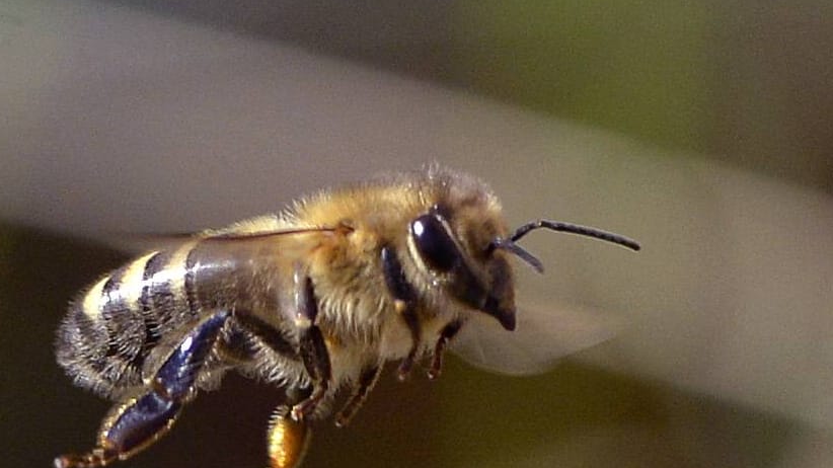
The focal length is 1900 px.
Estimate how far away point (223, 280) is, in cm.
5.3
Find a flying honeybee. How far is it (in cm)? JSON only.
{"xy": [298, 309], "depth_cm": 5.1}
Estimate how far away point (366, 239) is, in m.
0.052
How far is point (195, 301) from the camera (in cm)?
5.3
